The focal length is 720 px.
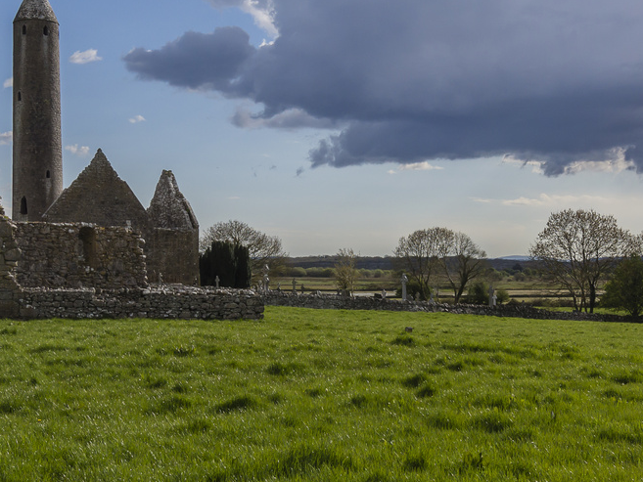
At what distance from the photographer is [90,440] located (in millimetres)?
8446

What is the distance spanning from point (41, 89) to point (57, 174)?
639 centimetres

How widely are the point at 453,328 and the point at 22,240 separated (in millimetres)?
17890

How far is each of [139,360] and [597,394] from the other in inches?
327

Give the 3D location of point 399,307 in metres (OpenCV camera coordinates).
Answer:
(5.28, 4.46, 47.47)

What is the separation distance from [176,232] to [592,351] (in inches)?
1480

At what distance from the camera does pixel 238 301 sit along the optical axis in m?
27.4

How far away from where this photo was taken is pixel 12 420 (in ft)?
31.0

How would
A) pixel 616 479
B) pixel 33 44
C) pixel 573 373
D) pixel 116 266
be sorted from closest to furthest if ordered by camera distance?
pixel 616 479
pixel 573 373
pixel 116 266
pixel 33 44

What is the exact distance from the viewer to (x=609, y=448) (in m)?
7.90

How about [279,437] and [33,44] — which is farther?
[33,44]

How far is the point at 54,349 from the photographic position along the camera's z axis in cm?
1551

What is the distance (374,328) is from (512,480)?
1797cm

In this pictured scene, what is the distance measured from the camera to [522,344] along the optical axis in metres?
17.2

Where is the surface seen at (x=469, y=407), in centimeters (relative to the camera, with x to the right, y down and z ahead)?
(207, 232, 988)

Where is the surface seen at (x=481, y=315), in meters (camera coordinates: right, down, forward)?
(10.57, 4.94, 46.81)

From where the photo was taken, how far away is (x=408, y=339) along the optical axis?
18327 millimetres

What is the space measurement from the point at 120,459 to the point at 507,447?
416cm

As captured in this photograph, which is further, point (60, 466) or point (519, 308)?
point (519, 308)

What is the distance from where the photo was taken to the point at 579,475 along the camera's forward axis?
6795 millimetres

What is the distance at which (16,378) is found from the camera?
12395 millimetres

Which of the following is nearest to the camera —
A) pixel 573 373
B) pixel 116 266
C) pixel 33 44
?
pixel 573 373

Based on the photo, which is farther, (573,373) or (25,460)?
(573,373)
